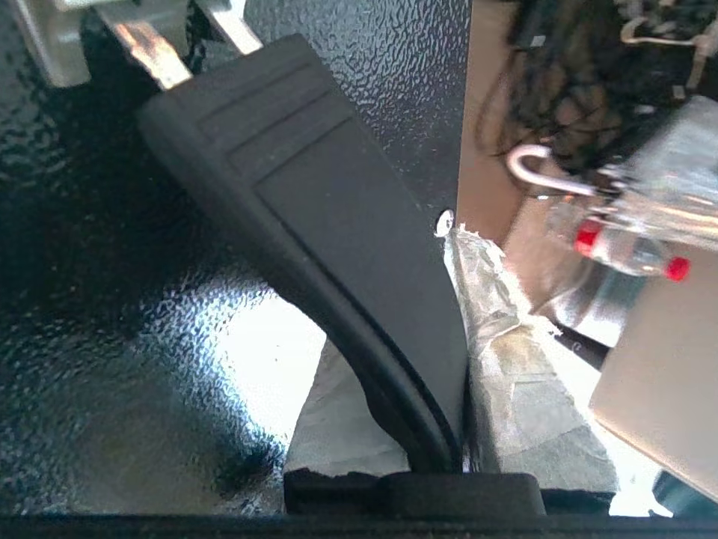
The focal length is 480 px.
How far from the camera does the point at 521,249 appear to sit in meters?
0.79

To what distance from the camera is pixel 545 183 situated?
27.43 inches

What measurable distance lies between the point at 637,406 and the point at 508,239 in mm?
377

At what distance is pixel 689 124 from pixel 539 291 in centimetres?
39.1

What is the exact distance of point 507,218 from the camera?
0.75m

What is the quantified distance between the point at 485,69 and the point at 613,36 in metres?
0.23

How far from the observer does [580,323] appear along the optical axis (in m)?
1.00

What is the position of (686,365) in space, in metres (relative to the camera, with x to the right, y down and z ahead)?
(0.543, 0.160, 0.770)

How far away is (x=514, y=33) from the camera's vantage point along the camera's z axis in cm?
59.4

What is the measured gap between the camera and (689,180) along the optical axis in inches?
21.56

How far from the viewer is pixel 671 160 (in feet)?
1.81

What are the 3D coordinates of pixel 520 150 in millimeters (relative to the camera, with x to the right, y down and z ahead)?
(226, -166, 668)

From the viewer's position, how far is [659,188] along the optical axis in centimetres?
55.0

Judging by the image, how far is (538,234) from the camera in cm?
80.0

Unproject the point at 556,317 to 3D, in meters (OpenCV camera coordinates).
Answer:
(0.398, 0.096, 0.955)
